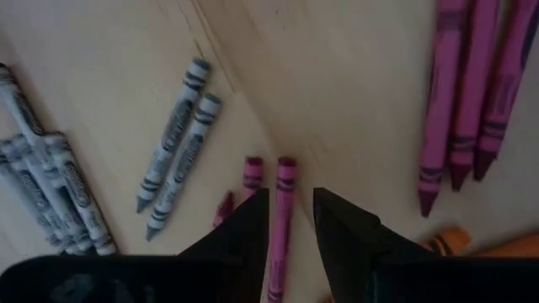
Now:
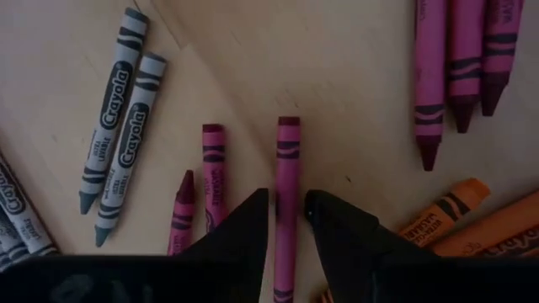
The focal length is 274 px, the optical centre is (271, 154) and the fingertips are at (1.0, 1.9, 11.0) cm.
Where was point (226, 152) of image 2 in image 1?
[263, 182]
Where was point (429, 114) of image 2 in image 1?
[430, 175]
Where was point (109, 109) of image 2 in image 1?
[170, 136]
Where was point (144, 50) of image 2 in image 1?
[203, 92]
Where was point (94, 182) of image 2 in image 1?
[151, 190]
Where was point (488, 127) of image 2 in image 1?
[477, 190]
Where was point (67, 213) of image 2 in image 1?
[124, 211]
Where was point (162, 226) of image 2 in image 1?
[201, 231]
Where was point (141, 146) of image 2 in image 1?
[192, 167]
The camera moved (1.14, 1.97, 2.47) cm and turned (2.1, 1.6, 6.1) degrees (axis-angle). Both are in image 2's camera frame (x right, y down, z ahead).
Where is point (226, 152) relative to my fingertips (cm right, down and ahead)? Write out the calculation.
Same point in image 1: (263, 182)
Lens distortion: small
Corrected for the turn = (263, 182) rotated by (-2.1, -1.6, -6.1) degrees = (259, 193)
Disparity in y = 193 - 152 = 41 px
Pixels from centre = 193 - 154 = 39 px
Depth = (focal length * move down - pixels from centre * move ahead) / disparity = (274 * 1.97 - 39 * 2.47) / 41 = (539.78 - 96.33) / 41 = 443.45 / 41 = 10.8 cm
Right of the camera = (x - centre x) * depth / focal length = (226 - 271) * 10.8 / 274 = -1.8 cm
Down from the camera = (y - centre y) * depth / focal length = (152 - 154) * 10.8 / 274 = -0.1 cm
Offset = (right, down, depth) - fingertips = (-1.8, -0.1, 10.8) - (1.0, 1.9, 11.0) = (-2.8, -2.0, -0.2) cm
Would the fingertips close on that exact spot? no
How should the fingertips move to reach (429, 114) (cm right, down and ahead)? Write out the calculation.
Same point in image 1: (430, 175)
Lens distortion: small
Corrected for the turn = (430, 175) rotated by (-2.1, -1.6, -6.1) degrees = (422, 168)
Disparity in y = 168 - 114 = 54 px
Pixels from centre = 168 - 154 = 14 px
Depth = (focal length * move down - pixels from centre * move ahead) / disparity = (274 * 1.97 - 14 * 2.47) / 54 = (539.78 - 34.58) / 54 = 505.2 / 54 = 9.4 cm
Right of the camera = (x - centre x) * depth / focal length = (429 - 271) * 9.4 / 274 = 5.4 cm
Down from the camera = (y - centre y) * depth / focal length = (114 - 154) * 9.4 / 274 = -1.4 cm
Offset = (right, down, depth) - fingertips = (5.4, -1.4, 9.4) - (1.0, 1.9, 11.0) = (4.4, -3.3, -1.6) cm
Would the fingertips close on that exact spot? no
